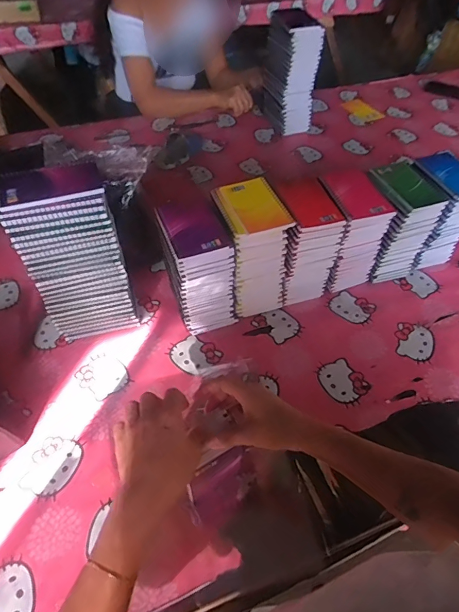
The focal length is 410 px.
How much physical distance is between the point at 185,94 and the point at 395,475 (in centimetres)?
118.8

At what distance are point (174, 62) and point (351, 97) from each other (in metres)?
0.606

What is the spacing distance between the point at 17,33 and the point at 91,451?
1950mm

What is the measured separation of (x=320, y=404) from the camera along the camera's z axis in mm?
688

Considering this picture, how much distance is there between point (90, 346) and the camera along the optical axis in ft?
2.460

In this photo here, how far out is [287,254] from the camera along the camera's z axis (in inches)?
27.79

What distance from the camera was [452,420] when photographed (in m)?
0.675

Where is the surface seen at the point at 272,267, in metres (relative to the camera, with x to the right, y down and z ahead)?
(0.076, -0.067, 0.725)

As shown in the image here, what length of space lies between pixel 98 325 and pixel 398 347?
55.4 cm

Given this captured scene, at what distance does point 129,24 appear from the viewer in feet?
3.915

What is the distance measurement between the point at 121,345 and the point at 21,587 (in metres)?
0.365

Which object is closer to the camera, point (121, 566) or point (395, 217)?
point (121, 566)

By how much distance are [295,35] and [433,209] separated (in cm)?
59.6

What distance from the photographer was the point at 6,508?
0.583 m

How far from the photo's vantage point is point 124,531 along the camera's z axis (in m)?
0.368

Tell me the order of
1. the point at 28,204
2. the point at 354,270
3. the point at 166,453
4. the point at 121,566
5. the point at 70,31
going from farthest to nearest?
the point at 70,31
the point at 354,270
the point at 28,204
the point at 166,453
the point at 121,566

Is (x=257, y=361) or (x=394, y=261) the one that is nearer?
(x=257, y=361)

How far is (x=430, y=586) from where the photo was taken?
24.6cm

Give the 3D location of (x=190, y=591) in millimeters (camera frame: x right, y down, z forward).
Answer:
(-49, 359, 522)

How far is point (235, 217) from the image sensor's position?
26.32 inches

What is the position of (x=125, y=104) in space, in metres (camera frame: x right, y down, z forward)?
(-0.364, -0.709, 1.463)

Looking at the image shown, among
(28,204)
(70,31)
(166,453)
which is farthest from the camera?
(70,31)

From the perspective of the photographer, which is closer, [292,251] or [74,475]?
[74,475]
